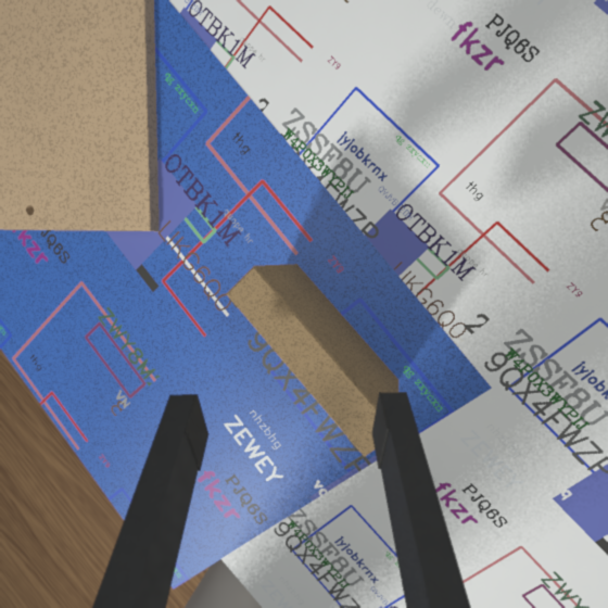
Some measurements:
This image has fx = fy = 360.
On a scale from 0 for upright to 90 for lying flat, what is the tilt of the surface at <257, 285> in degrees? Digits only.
90
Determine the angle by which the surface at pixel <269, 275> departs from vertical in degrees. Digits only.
1
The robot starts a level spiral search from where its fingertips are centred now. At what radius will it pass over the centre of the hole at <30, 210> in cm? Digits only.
24.5
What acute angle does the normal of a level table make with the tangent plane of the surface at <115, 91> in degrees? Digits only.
90
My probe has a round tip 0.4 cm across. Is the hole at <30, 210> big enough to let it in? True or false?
True
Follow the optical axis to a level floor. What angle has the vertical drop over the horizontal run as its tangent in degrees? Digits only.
74
